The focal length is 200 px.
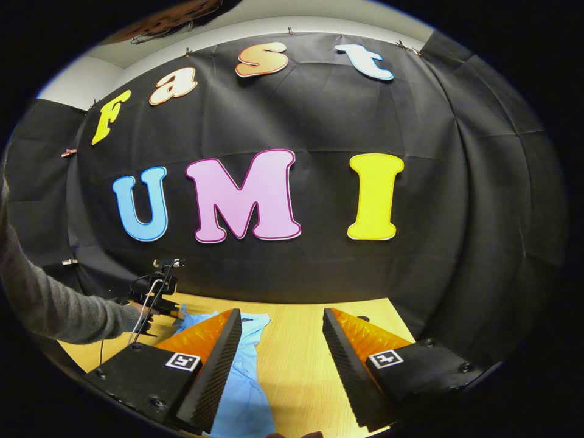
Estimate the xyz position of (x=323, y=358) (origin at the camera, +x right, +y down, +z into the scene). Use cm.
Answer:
(8.8, 39.3, 36.3)

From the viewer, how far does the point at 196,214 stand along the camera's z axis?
60.8cm

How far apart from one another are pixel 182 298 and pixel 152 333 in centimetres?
28.9

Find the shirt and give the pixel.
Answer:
[248, 376]

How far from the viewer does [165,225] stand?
1.983 ft

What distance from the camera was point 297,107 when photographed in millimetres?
519

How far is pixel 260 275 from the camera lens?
655mm

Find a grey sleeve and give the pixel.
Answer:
[65, 310]

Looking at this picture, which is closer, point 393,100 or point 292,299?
point 393,100

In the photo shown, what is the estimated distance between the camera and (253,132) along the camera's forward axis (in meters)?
0.55

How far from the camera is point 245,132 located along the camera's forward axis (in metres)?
0.55

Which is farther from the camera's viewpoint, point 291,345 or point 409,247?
point 409,247

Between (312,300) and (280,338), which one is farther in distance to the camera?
(312,300)

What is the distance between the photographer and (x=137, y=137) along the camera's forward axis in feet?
1.73

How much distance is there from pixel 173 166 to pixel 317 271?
2.154 ft

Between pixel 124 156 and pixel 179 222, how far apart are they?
423mm

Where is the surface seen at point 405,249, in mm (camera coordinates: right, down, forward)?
(394, 116, 585)

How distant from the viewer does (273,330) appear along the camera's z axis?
0.51 m

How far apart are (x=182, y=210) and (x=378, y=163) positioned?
668 millimetres
